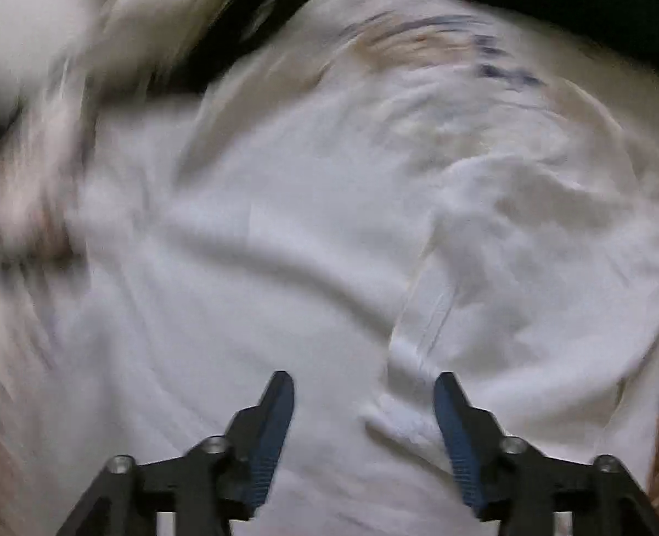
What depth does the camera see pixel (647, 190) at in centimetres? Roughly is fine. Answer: 16cm.
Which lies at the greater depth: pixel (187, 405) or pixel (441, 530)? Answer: Pixel (187, 405).
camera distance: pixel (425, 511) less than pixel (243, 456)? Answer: No.
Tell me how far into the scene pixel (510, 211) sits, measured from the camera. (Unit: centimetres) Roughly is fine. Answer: 18cm.
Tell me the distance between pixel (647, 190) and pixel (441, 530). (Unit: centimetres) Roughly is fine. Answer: 26cm.
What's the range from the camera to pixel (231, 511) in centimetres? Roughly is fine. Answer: 6cm.
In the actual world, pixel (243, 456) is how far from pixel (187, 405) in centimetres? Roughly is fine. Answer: 13cm.
